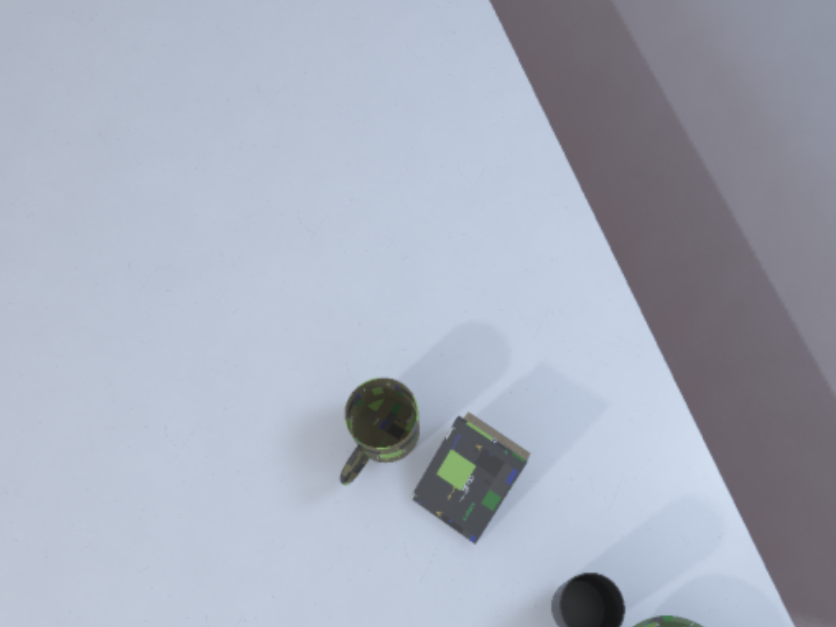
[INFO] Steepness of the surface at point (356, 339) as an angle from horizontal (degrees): 0 deg
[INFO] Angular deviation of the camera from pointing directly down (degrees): 23 deg
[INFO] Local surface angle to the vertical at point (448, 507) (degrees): 54 deg
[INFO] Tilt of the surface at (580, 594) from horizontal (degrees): 0 deg
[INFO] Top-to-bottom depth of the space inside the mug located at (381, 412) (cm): 7 cm
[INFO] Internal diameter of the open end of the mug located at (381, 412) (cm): 7 cm
